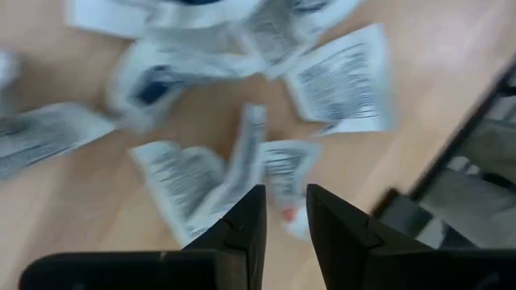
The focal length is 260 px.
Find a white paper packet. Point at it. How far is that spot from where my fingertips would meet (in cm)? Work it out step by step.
Where the fingertips would meet: pixel (284, 193), depth ~ 11.0 cm
White paper packet: pixel (51, 130), depth ~ 8.5 cm
Forward = object depth - fingertip depth = 8.5 - 11.0 = -2.5 cm
Right of the fingertips ~ -7.9 cm
Down from the fingertips ~ -2.5 cm
Straight-line distance = sqrt(forward**2 + right**2 + down**2) = sqrt((-2.5)**2 + (-7.9)**2 + (-2.5)**2) = 8.7 cm
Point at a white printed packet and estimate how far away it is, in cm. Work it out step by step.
Pixel: (337, 80)
Opposite edges: (335, 40), (341, 132)
Apparent span = sqrt((341 - 335)**2 + (132 - 40)**2) = 92 px
Real span ~ 4.0 cm
Depth = focal length * real span / apparent span = 260 * 4.0 / 92 = 11.3 cm
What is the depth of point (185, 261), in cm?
3.4
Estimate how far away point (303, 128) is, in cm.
12.1
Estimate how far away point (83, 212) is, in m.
0.10
